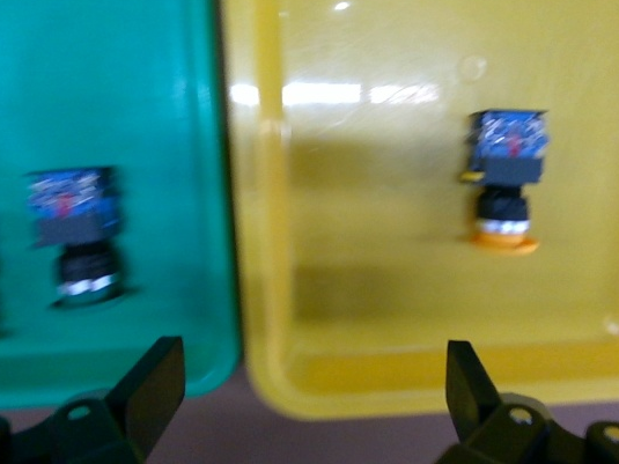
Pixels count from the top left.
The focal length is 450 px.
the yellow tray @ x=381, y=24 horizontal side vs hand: right
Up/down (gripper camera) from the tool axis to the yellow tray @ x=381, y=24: up
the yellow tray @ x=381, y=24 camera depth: 0.25 meters
